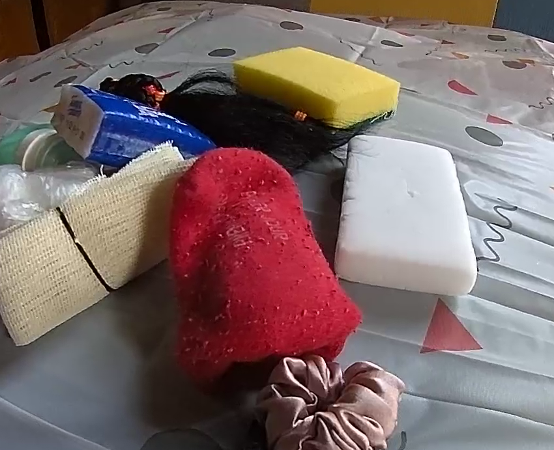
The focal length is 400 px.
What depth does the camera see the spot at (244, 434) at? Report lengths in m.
0.111 m.
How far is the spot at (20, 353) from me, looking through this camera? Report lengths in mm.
131 mm.
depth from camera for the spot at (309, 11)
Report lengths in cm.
81.0 cm.
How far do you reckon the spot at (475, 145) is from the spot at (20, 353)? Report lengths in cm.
29.8 cm.
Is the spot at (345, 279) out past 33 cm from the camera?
No.
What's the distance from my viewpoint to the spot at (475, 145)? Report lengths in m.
0.263 m.
